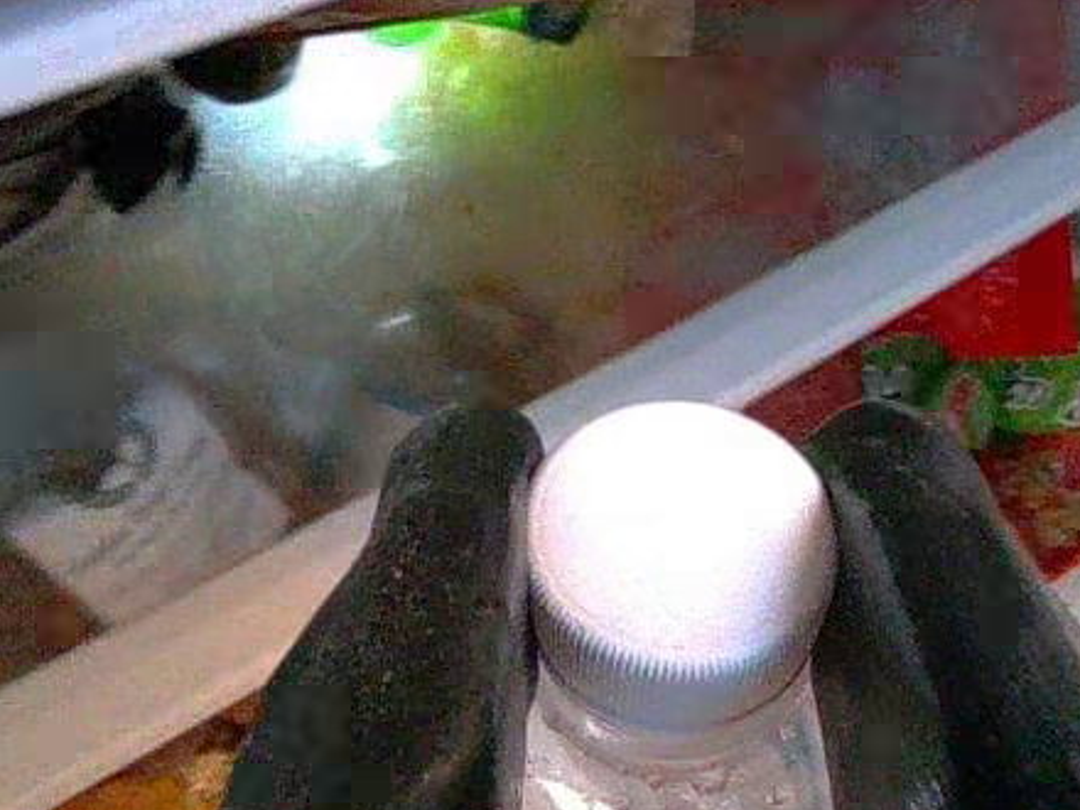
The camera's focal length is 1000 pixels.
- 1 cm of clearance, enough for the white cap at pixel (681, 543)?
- nope
